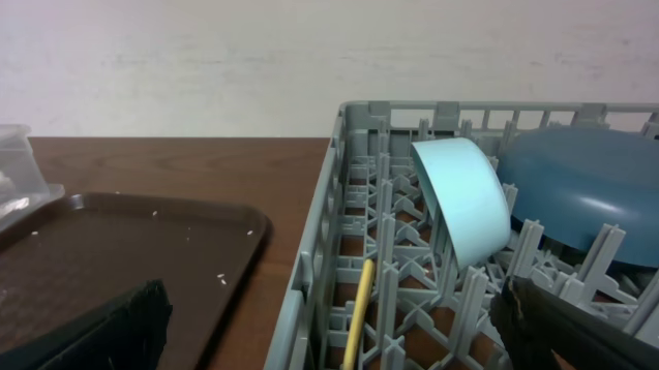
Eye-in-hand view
**If you stretched a string from point (551, 270) straight to point (640, 316), how long would it be, in cm?**
6

**Give the depth of point (200, 298) relative to the camera. Answer in cm.**
31

**Depth estimate for point (640, 316), please. Answer in cm.**
26

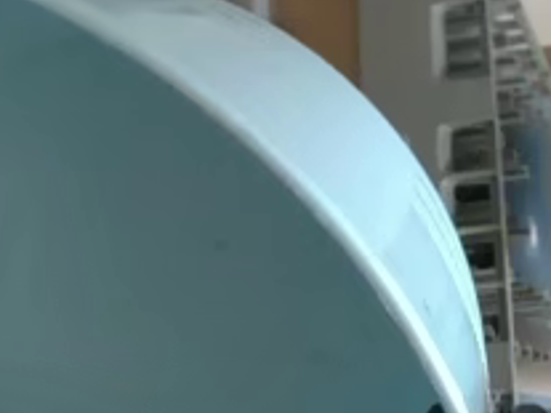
**If you stretched a string from point (299, 1) straight to point (413, 134), how long would it be, in cm?**
13

**Give the depth of point (413, 134) relative to the camera. Answer in cm.**
62

**Depth estimate for point (512, 102), please. Answer in cm.**
75

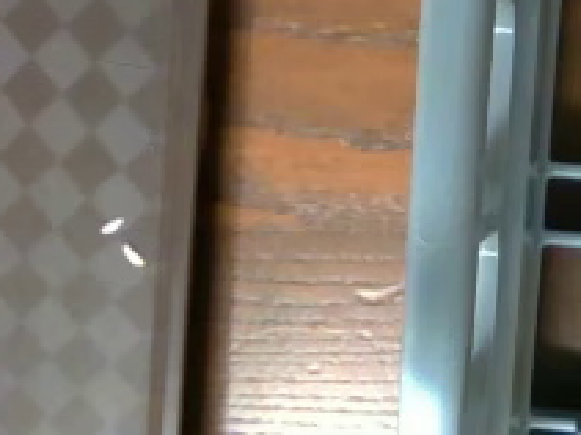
**If you stretched a string from point (469, 83) straight to point (108, 130), how long would it be, in cm?**
15

**Give the depth of point (389, 122) relative to the camera. Answer in cm.**
23

**Depth estimate for point (469, 83), please. Answer in cm.**
12

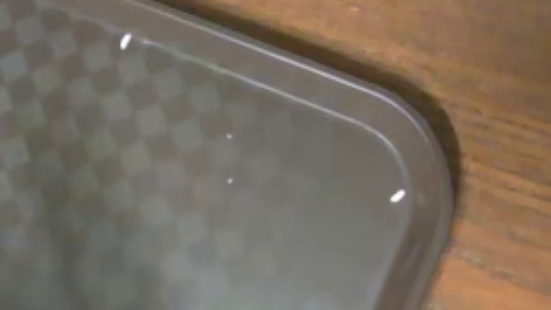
**If you stretched a string from point (225, 267) straight to point (460, 32), how long would it be, in cm?**
14

**Give the depth of point (460, 32) relative to the camera. Answer in cm.**
29

**Depth estimate for point (346, 73), please. Answer in cm.**
28

